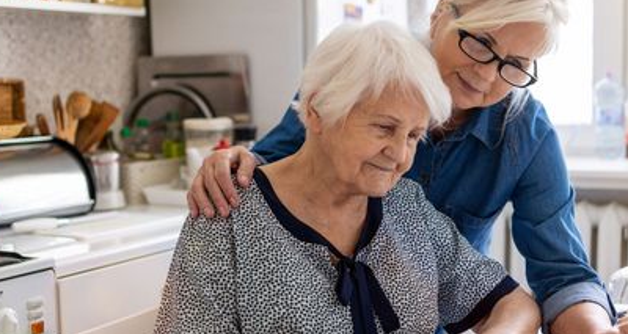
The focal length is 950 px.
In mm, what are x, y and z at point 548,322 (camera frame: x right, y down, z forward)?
(367, 243, 1479)

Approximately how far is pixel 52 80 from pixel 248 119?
2.00 ft

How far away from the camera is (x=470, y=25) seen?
4.83ft

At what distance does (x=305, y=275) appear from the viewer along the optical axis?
1.34 m

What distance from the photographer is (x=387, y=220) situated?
4.81 ft

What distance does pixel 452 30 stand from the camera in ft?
4.91

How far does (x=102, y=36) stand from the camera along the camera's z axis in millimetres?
3067

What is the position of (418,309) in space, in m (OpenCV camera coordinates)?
(0.16, 0.21, 1.41)

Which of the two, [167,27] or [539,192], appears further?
[167,27]

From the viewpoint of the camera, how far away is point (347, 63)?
132 centimetres

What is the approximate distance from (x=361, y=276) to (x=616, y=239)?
180cm

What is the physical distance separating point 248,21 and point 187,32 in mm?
229

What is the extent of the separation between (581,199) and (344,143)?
6.38 ft

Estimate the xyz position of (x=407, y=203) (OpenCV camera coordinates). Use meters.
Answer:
(0.15, 0.06, 1.52)

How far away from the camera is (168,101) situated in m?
3.14

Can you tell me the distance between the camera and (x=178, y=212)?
2705 mm

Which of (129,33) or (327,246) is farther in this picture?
(129,33)

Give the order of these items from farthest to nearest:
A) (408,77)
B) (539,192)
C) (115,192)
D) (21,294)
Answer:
(115,192) > (21,294) > (539,192) > (408,77)

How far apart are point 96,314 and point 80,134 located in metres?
0.87

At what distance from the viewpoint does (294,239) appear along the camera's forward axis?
1.37 meters

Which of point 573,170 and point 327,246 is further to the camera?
point 573,170

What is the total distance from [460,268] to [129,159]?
1729 mm

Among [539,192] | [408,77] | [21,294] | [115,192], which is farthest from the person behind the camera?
[115,192]
